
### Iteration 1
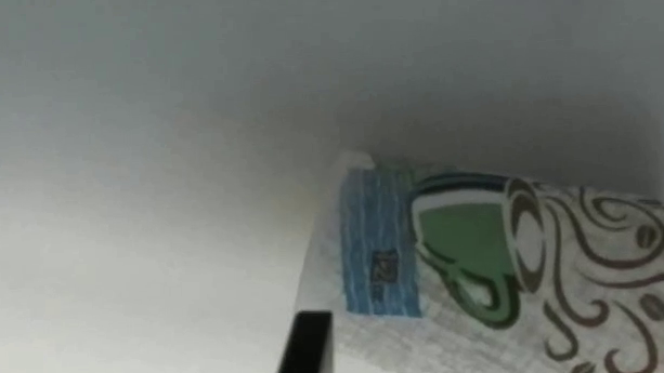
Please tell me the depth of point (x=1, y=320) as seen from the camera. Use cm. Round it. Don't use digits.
thirty-one centimetres
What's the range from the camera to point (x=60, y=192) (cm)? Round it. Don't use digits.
twenty-eight centimetres

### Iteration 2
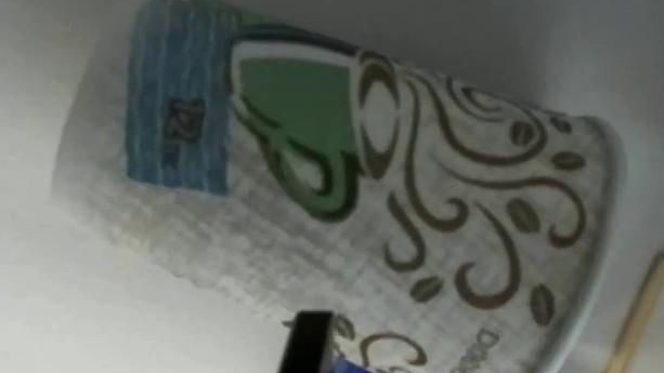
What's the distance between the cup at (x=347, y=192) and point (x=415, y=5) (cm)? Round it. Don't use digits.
eight centimetres
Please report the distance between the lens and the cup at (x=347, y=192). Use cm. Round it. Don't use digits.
sixteen centimetres
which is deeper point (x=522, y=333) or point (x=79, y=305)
point (x=79, y=305)
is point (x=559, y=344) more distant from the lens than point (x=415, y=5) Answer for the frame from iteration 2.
no

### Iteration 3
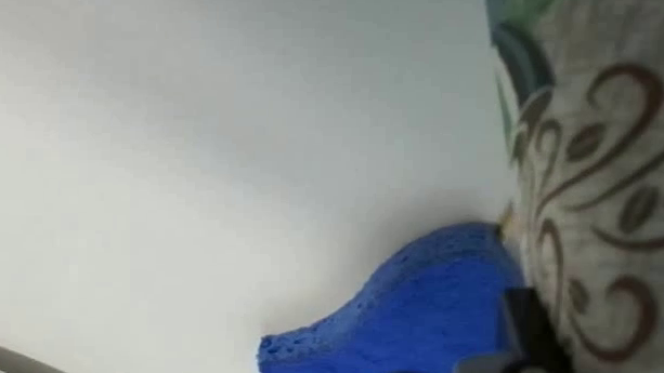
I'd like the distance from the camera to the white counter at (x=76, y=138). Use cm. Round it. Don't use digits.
twenty-nine centimetres
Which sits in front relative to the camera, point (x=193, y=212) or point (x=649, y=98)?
point (x=649, y=98)
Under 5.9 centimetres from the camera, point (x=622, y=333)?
no
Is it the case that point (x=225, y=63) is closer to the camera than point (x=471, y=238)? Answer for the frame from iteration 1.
no

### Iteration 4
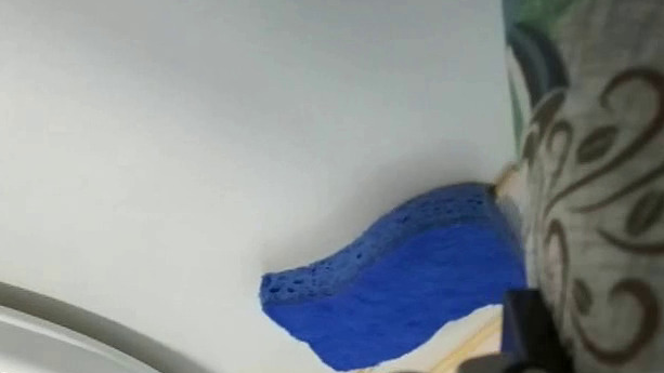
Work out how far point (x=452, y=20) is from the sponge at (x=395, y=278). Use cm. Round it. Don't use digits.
twelve centimetres
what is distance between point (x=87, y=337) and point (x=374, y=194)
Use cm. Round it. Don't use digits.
fifteen centimetres
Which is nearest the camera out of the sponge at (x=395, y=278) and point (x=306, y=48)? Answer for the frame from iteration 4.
point (x=306, y=48)
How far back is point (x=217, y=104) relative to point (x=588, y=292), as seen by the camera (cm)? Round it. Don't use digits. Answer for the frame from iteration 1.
six centimetres
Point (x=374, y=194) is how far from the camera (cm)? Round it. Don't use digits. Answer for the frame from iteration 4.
thirty-three centimetres
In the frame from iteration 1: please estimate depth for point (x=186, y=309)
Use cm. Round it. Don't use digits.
thirty centimetres
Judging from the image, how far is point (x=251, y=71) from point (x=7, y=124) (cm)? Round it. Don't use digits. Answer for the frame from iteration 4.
nine centimetres
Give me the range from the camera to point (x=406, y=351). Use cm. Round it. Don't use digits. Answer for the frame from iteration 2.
seventeen centimetres
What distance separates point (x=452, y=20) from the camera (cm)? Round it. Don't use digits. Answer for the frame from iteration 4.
twenty-seven centimetres
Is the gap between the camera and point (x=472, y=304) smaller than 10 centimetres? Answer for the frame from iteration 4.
no
